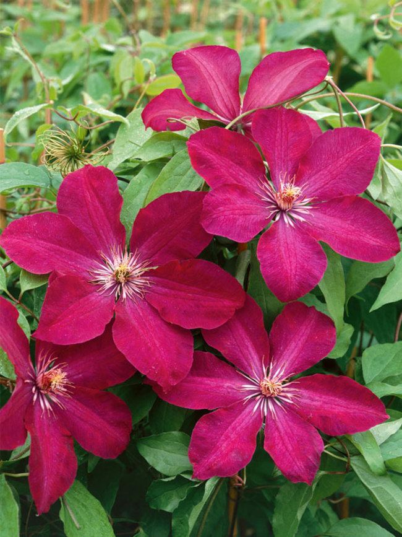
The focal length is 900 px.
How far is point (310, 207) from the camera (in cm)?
55.7
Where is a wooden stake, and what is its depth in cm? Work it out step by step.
Location: (263, 35)
Opposite edges: (263, 17), (263, 56)
Size in the image = 56 − 17 = 39 px
True size ≈ 4.6 cm
Depth = focal length × true size / size in the image = 900 × 4.6 / 39 = 106.2 cm
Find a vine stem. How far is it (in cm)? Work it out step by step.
Location: (260, 108)
Opposite edges: (226, 127), (331, 93)
Size in the image = √((331 − 226)² + (127 − 93)²) = 110 px
True size ≈ 6.9 cm
Depth = focal length × true size / size in the image = 900 × 6.9 / 110 = 56.5 cm
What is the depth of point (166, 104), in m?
0.587
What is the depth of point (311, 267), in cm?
52.9
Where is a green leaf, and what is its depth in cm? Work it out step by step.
Location: (334, 287)
Opposite edges: (327, 244), (337, 333)
Size in the image = √((337 − 327)² + (333 − 244)²) = 90 px
True size ≈ 5.5 cm
Depth = focal length × true size / size in the image = 900 × 5.5 / 90 = 55.0 cm
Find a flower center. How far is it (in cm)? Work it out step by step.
Location: (121, 275)
Opposite edges: (90, 270), (149, 280)
Size in the image = √((149 − 90)² + (280 − 270)²) = 60 px
True size ≈ 3.7 cm
Depth = focal length × true size / size in the image = 900 × 3.7 / 60 = 55.5 cm
